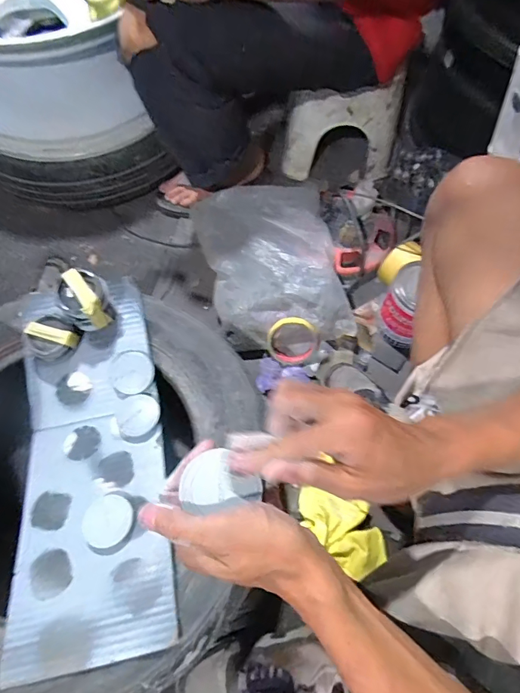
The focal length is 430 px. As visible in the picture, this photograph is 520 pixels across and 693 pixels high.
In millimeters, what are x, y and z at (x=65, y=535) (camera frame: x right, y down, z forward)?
(-231, 224, 515)

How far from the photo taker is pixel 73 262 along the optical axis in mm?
863

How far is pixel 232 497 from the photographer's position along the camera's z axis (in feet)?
1.00

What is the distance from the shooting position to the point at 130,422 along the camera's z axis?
57.4 centimetres

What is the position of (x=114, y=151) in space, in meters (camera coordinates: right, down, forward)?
(-0.275, -0.368, 0.818)

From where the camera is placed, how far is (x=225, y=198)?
2.618 ft

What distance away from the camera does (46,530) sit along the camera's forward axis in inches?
20.45

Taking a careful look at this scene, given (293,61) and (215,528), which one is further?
(293,61)

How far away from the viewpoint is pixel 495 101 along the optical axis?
76.1 centimetres

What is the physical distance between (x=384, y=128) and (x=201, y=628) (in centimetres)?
88.9

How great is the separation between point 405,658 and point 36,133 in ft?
3.01

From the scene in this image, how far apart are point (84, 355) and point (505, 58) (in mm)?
792

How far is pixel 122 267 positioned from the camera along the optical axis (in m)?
0.88

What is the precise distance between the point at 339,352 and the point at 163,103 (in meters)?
0.49

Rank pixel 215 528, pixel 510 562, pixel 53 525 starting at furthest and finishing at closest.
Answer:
pixel 53 525 → pixel 510 562 → pixel 215 528

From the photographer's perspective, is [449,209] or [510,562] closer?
[510,562]

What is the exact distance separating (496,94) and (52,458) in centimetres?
90.7

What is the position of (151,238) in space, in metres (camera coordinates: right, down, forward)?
(-0.226, -0.225, 0.908)

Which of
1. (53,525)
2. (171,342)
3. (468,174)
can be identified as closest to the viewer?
(468,174)

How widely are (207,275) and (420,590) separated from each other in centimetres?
65.4

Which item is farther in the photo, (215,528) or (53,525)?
(53,525)

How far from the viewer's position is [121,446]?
0.57m

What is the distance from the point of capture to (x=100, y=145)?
80.9 centimetres
